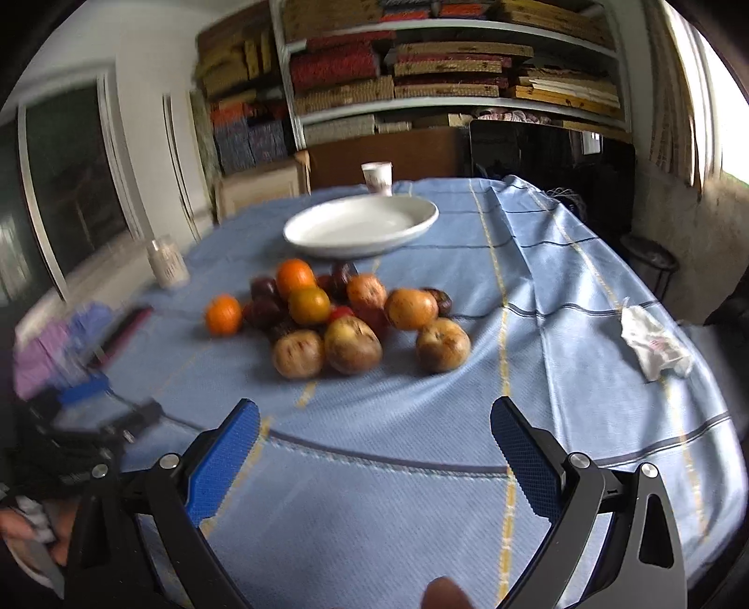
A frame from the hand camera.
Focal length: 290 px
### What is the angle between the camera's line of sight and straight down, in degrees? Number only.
56

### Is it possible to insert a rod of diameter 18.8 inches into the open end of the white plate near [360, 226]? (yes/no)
no

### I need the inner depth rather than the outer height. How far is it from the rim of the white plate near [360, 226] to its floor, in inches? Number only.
1.3

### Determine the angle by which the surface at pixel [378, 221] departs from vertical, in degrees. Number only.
87

